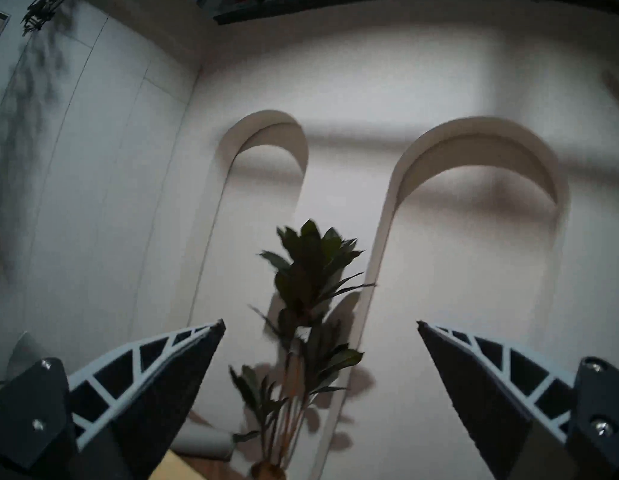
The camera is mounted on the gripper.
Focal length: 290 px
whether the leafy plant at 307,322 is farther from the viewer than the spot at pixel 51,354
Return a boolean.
false
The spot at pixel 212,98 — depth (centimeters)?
I'd estimate 211.7 centimeters.
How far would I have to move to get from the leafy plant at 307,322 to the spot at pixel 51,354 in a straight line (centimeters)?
It's about 176.4 centimeters.
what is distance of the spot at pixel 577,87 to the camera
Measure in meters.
1.044 meters.
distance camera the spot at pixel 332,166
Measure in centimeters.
Roughly 157.6 centimeters from the viewpoint.
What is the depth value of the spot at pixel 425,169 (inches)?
It's 59.9 inches away.
